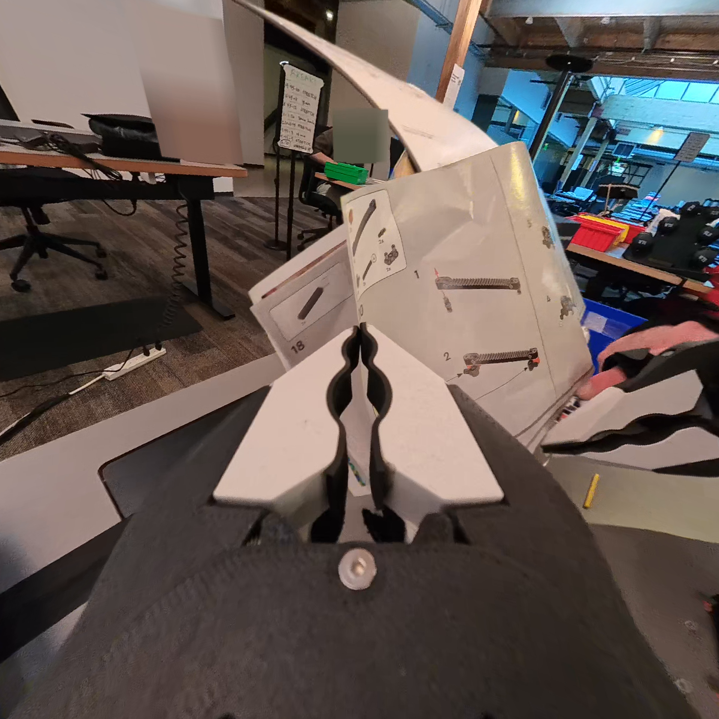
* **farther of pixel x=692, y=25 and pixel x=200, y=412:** pixel x=692, y=25
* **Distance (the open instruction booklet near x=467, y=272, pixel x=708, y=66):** 326.8 inches
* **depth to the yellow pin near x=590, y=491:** 15.8 inches
